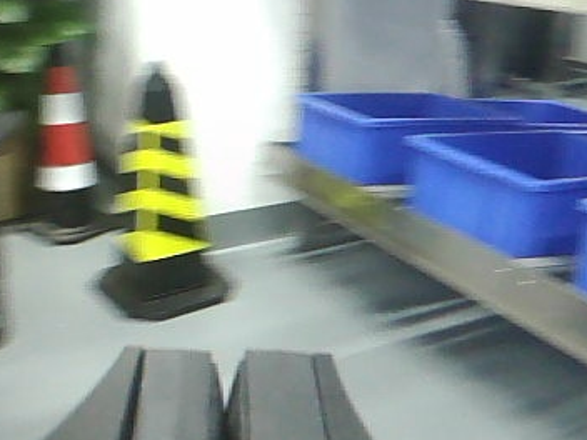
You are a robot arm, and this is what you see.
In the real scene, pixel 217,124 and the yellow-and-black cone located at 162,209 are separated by 1 ft, point to point.
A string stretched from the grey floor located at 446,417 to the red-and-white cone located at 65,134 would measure 5 ft.
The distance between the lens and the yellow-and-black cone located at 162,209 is 7 ft.
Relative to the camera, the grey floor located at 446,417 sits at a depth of 6 ft.
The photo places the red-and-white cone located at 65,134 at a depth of 8 ft.
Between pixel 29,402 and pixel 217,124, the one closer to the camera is pixel 29,402.
